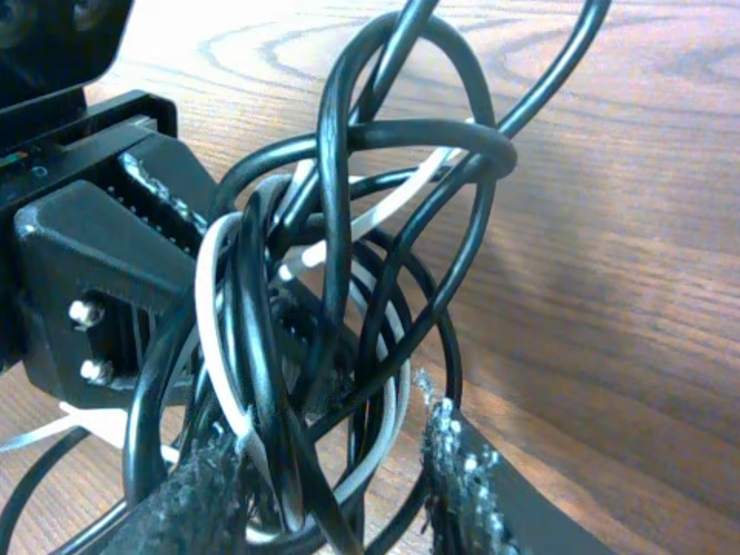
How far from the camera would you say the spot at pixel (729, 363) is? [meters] 0.204 m
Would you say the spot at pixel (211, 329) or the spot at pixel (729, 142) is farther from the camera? The spot at pixel (729, 142)
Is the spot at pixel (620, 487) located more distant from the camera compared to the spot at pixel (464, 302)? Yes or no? No
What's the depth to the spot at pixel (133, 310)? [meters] 0.118 m
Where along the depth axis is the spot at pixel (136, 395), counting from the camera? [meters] 0.099 m
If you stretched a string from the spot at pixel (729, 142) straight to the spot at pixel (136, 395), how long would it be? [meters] 0.284 m
